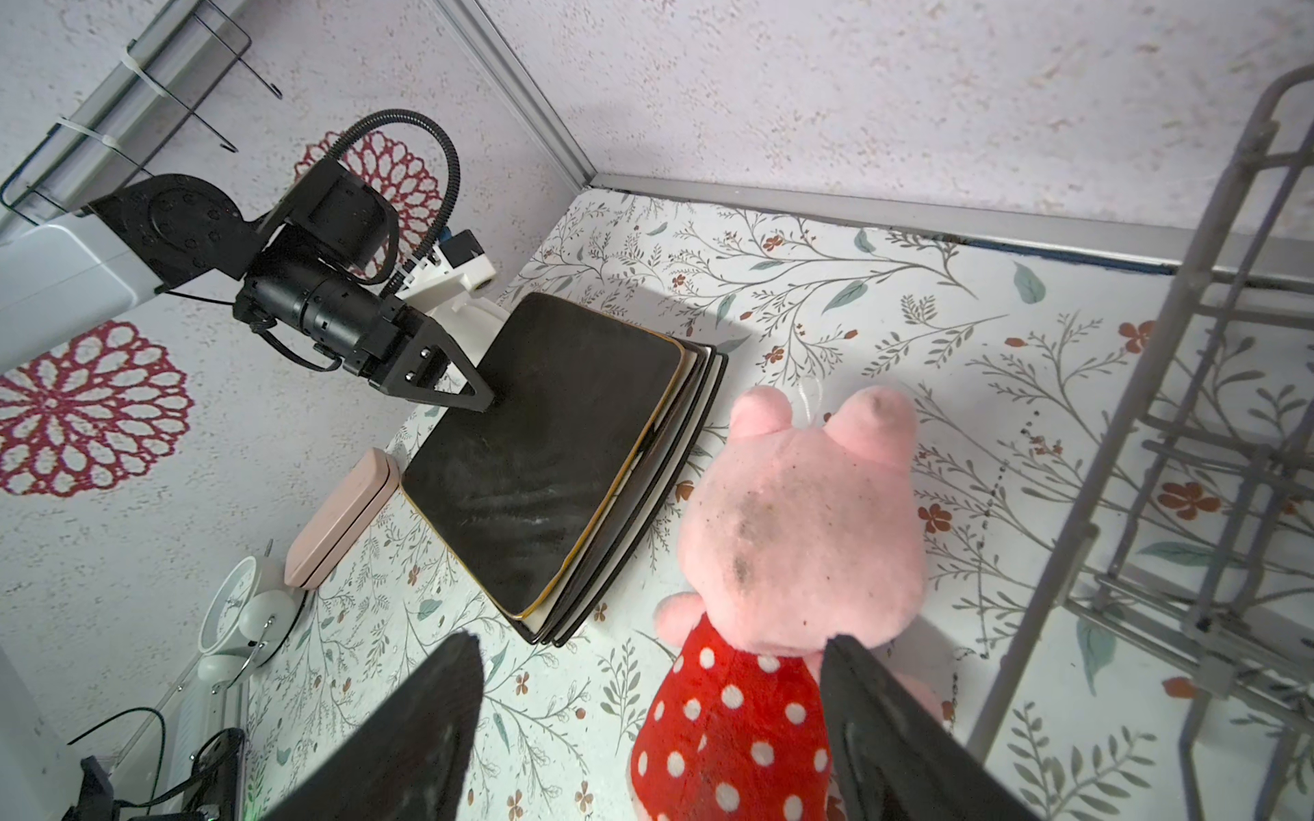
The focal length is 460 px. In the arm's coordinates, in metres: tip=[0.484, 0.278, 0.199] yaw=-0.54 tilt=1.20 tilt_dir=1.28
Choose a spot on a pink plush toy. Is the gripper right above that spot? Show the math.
Pink plush toy: pixel (801, 528)
Where the gripper would land: (852, 727)
Offset right in the image ≈ 0.014 m, after correcting for the viewing angle (in raw pixels, the point is left of the landing spot)
Offset up in the image ≈ 0.058 m
Image right, in the arm's axes = (cos(yaw), sin(yaw)) = (cos(-0.54), sin(-0.54)) = (0.858, -0.514)
Image up, in the arm's axes = (-sin(yaw), cos(yaw)) = (0.514, 0.858)
Move = offset right * image right + offset up * image up = 0.014 * (0.858, -0.514) + 0.058 * (0.514, 0.858) = (0.042, 0.043) m
New position = tip + move = (0.484, 0.278) + (0.042, 0.043) = (0.526, 0.321) m
Length of the move = sqrt(0.042^2 + 0.043^2) = 0.060 m
Lined up (within 0.02 m)? 0.060 >= 0.02, so no
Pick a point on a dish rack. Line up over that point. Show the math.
Dish rack: pixel (1197, 628)
Where the gripper would land: (852, 727)
Offset right in the image ≈ 0.132 m
Offset up in the image ≈ 0.023 m
Image right, in the arm's axes = (cos(yaw), sin(yaw)) = (cos(-0.54), sin(-0.54)) = (0.858, -0.514)
Image up, in the arm's axes = (-sin(yaw), cos(yaw)) = (0.514, 0.858)
Move = offset right * image right + offset up * image up = 0.132 * (0.858, -0.514) + 0.023 * (0.514, 0.858) = (0.125, -0.048) m
New position = tip + move = (0.484, 0.278) + (0.125, -0.048) = (0.609, 0.230) m
Length of the move = sqrt(0.125^2 + (-0.048)^2) = 0.134 m
Lined up to begin with (within 0.02 m)? 0.134 >= 0.02, so no
